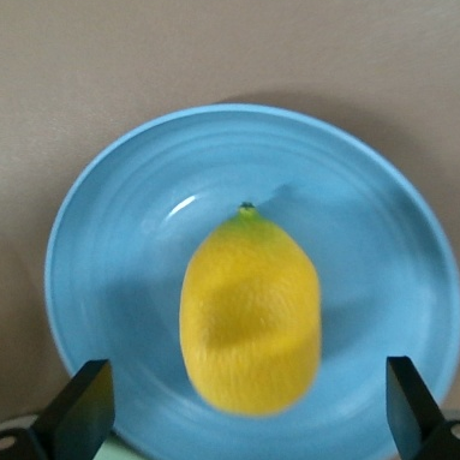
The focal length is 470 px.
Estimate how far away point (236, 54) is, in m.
0.216
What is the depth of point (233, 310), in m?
0.176
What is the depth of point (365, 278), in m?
0.224
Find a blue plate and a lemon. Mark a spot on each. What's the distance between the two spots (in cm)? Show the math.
Blue plate: pixel (375, 217), depth ≈ 21.2 cm
Lemon: pixel (251, 315), depth ≈ 17.5 cm
Difference in the image plane ≈ 6.4 cm
Depth difference = 21.2 − 17.5 = 3.7 cm
Total distance = √(difference in the image plane² + depth difference²) = √(6.4² + 3.7²) = 7.4 cm
